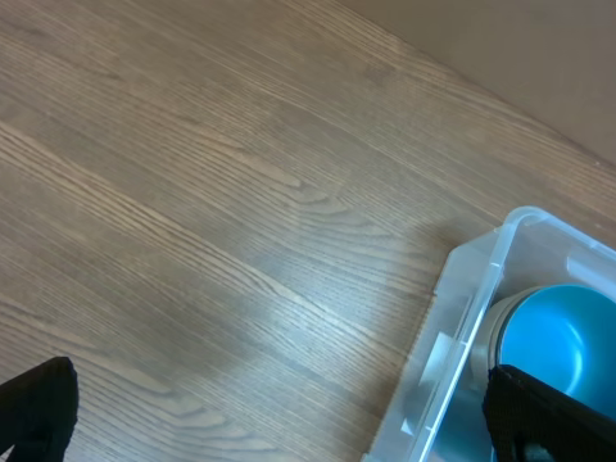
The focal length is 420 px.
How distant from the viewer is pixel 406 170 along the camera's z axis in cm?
55.1

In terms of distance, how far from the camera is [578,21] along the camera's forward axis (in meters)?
0.453

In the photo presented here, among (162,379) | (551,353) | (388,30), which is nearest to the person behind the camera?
(162,379)

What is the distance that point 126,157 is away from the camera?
486mm

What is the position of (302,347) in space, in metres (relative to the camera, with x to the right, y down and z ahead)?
(-0.008, 0.135, 0.486)

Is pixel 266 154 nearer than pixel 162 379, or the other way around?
pixel 162 379

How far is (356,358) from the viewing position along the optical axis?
1.625 feet

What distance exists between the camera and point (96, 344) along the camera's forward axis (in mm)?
443

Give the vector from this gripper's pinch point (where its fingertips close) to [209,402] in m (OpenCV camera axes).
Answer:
(-0.103, 0.156, 0.361)

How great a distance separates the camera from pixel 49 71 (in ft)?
1.597

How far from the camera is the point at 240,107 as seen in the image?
1.721 ft

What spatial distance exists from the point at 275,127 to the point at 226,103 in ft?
0.225

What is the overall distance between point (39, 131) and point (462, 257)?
51.9 cm

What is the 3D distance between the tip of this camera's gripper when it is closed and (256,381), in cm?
40.2

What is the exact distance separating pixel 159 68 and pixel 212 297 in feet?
0.961

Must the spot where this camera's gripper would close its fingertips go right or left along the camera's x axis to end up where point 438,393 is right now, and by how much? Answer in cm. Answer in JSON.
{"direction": "right", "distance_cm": 12.1}

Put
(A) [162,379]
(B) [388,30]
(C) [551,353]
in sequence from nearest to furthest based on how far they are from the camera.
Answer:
(A) [162,379] → (C) [551,353] → (B) [388,30]

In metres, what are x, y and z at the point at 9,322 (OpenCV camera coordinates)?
(-0.324, 0.100, 0.431)

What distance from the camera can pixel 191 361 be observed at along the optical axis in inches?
18.10

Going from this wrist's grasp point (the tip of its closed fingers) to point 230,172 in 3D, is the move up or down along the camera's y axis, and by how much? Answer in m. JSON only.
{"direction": "up", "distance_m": 0.105}

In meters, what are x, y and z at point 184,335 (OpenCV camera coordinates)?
(-0.140, 0.118, 0.463)

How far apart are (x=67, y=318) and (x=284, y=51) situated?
0.421 meters

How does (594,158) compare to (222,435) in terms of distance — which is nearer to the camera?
(222,435)

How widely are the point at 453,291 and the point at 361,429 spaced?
19.0cm

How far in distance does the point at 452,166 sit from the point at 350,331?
258 millimetres

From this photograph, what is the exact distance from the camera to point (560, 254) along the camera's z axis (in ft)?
1.470

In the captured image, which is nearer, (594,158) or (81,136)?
(81,136)
